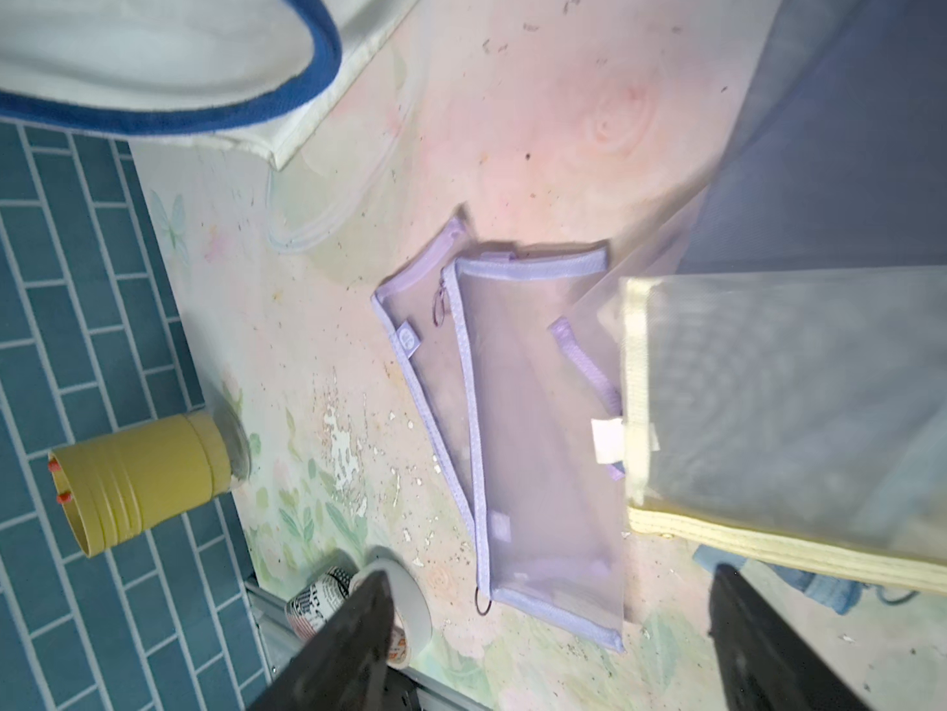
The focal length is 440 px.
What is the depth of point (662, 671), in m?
0.270
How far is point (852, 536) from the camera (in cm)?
17.7
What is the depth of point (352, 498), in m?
0.439
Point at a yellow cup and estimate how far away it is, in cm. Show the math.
Pixel: (135, 477)
Opposite edges: (123, 431), (163, 520)
Apparent size = sqrt((163 - 123)**2 + (520 - 431)**2) = 98 px
Real size ~ 10.4 cm
Distance = focal length * real size / apparent size = 440 * 10.4 / 98 = 46.7 cm
